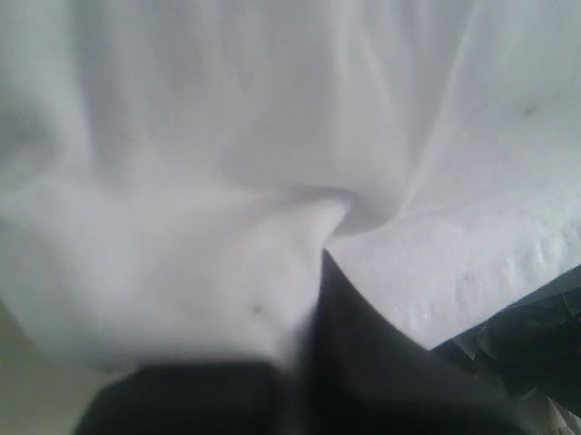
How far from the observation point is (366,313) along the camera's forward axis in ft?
0.308

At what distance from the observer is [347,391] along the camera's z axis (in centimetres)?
6.6

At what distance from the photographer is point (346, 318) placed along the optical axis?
90 millimetres

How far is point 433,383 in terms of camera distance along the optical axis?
0.220ft

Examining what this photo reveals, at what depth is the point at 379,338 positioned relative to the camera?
0.082 meters

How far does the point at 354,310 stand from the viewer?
95 millimetres
